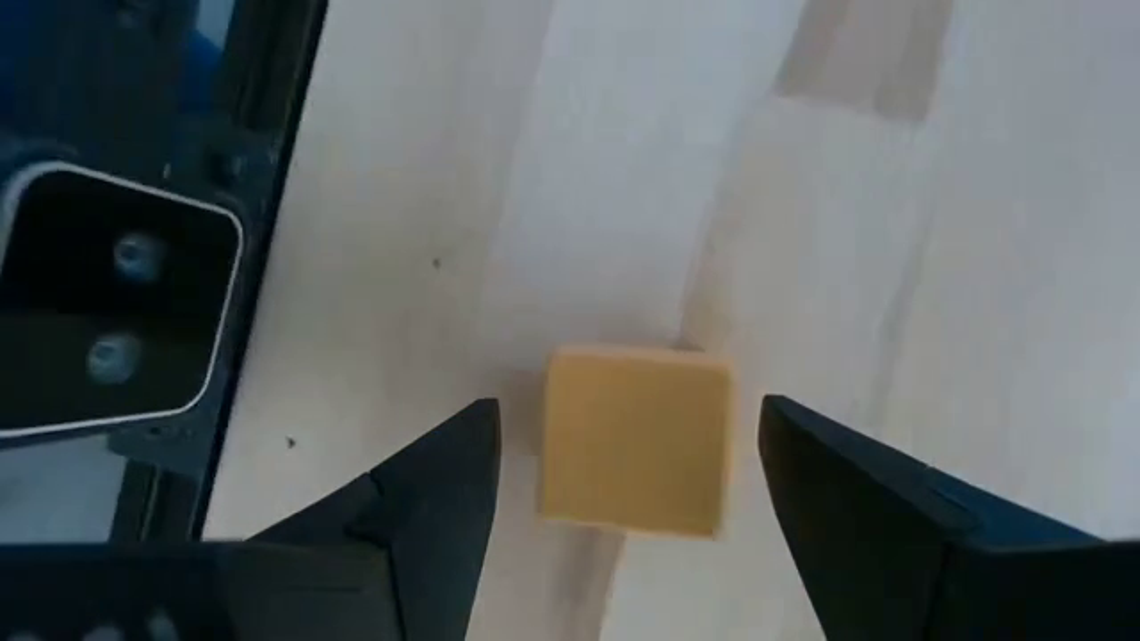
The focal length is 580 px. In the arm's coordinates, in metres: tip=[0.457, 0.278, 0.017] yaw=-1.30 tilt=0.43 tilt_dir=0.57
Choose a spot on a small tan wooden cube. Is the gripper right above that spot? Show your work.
Small tan wooden cube: at (636, 438)
Spot straight below the gripper: (637, 419)
Offset right in the image ≈ 0.000 m
Offset up in the image ≈ -0.002 m
Image right, in the arm's axes = (cos(yaw), sin(yaw)) = (cos(-1.30), sin(-1.30)) = (0.267, -0.964)
Image up, in the arm's axes = (-sin(yaw), cos(yaw)) = (0.964, 0.267)
Move = offset right × image right + offset up × image up = 0.000 × (0.267, -0.964) + (-0.002) × (0.964, 0.267) = (-0.002, -0.001) m
Target = tip + move = (0.457, 0.278) + (-0.002, -0.001) = (0.455, 0.277) m
Distance to move = √((-0.002)² + (-0.001)²) = 0.002 m
Lined up (within 0.02 m)? 0.002 < 0.02, so yes
